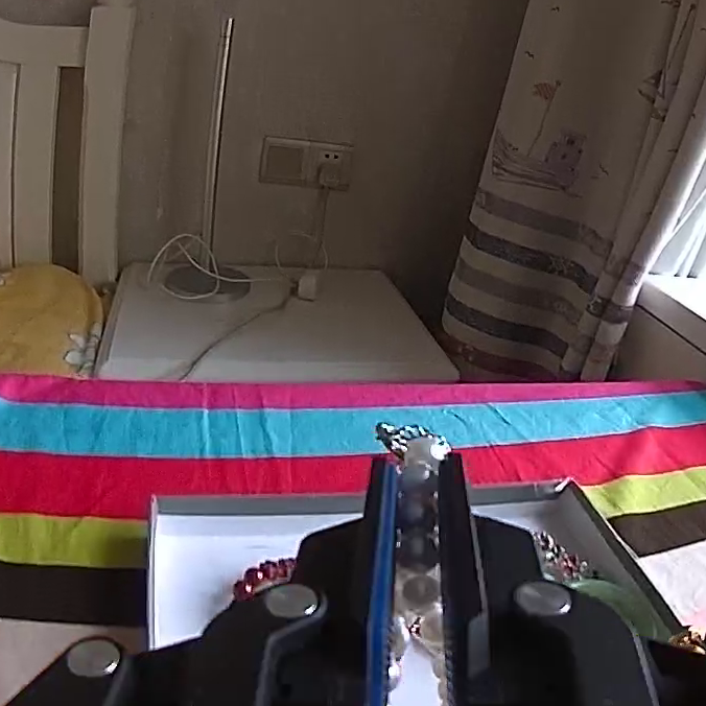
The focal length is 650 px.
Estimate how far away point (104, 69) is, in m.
0.926
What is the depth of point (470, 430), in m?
0.554
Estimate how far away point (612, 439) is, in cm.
57.6
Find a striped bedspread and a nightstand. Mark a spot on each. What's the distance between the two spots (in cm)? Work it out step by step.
Striped bedspread: at (0, 543), depth ≈ 31.9 cm
Nightstand: at (359, 331), depth ≈ 102.9 cm
Offset in the image plane ≈ 20.2 cm
Depth offset = 102.9 - 31.9 = 71.0 cm
Straight-line distance = √(offset in the image plane² + depth offset²) = √(20.2² + 71.0²) = 73.8 cm
